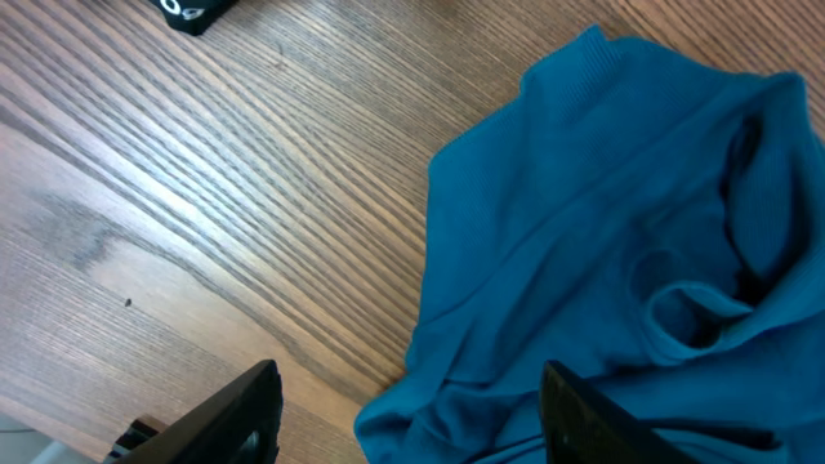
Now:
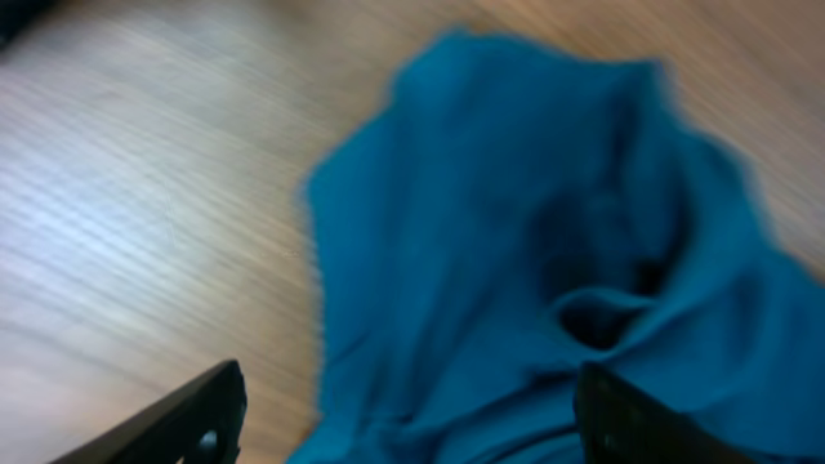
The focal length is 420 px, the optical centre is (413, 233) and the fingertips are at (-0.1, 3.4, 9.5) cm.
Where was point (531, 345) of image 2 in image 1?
[617, 334]
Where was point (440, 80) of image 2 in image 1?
[566, 79]
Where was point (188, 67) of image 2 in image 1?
[340, 48]
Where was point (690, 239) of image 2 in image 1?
[803, 254]
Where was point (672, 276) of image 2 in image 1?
[776, 288]
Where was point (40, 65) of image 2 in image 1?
[222, 36]
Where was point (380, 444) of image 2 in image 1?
[452, 405]
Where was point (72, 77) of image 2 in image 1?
[246, 49]
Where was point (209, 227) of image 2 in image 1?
[333, 189]
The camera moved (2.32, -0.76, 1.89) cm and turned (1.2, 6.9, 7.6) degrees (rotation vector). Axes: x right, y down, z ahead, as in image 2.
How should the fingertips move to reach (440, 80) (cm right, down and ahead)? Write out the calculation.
Match in image 1: (566, 79)
Lens distortion: small
Corrected for the turn = (566, 79) rotated by (-1.2, -6.9, -7.6) degrees = (490, 79)
Shift in x = 490 - 440 = 50 px
Pixels from centre = 490 - 413 = 77 px
Depth = (focal length * move right - pixels from centre * move ahead) / shift = (420 * 2.32 - 77 * 1.89) / 50 = (974.4 - 145.53) / 50 = 828.87 / 50 = 16.6 cm
Right of the camera = (x - centre x) * depth / focal length = (440 - 413) * 16.6 / 420 = 1.1 cm
Down from the camera = (y - centre y) * depth / focal length = (80 - 233) * 16.6 / 420 = -6.0 cm
From the fingertips = (right, down, depth) - fingertips = (1.1, -6.0, 16.6) - (-0.1, 3.4, 9.5) = (1.2, -9.4, 7.1) cm
Would closing now pinch that exact spot? no
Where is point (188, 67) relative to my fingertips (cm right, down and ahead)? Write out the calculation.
Match in image 1: (340, 48)
Lens distortion: small
Corrected for the turn = (340, 48) rotated by (-1.2, -6.9, -7.6) degrees = (263, 68)
Shift in x = 263 - 188 = 75 px
Pixels from centre = 263 - 413 = -150 px
Depth = (focal length * move right - pixels from centre * move ahead) / shift = (420 * 2.32 - (-150) * 1.89) / 75 = (974.4 - (-283.5)) / 75 = 1257.9 / 75 = 16.8 cm
Right of the camera = (x - centre x) * depth / focal length = (188 - 413) * 16.8 / 420 = -9.0 cm
Down from the camera = (y - centre y) * depth / focal length = (67 - 233) * 16.8 / 420 = -6.6 cm
From the fingertips = (right, down, depth) - fingertips = (-9.0, -6.6, 16.8) - (-0.1, 3.4, 9.5) = (-8.9, -10.0, 7.3) cm
Would closing now pinch that exact spot? no
